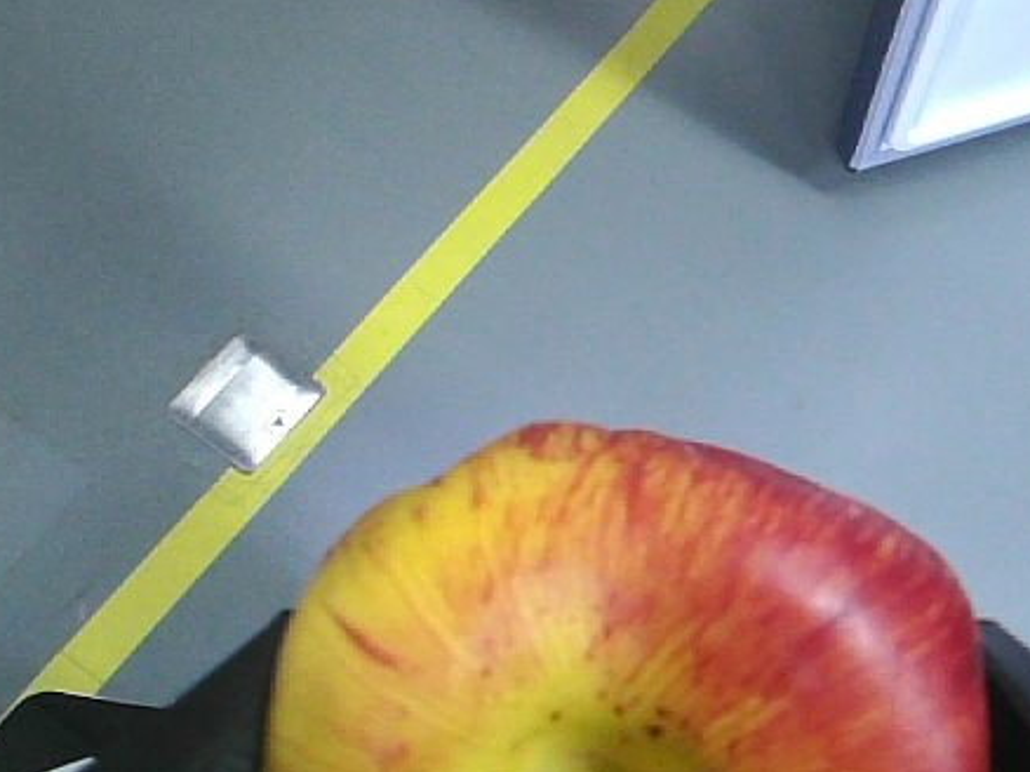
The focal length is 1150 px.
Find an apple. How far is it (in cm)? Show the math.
Location: (629, 719)
Opposite edges: (269, 717), (984, 717)
Size in pixels = 984 - 269 = 715 px
Physical size ≈ 6.1 cm
Depth = focal length * physical size / size in pixels = 1150 * 6.1 / 715 = 9.8 cm
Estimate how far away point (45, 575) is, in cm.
111.1
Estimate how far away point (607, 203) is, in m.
1.299
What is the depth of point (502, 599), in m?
0.096
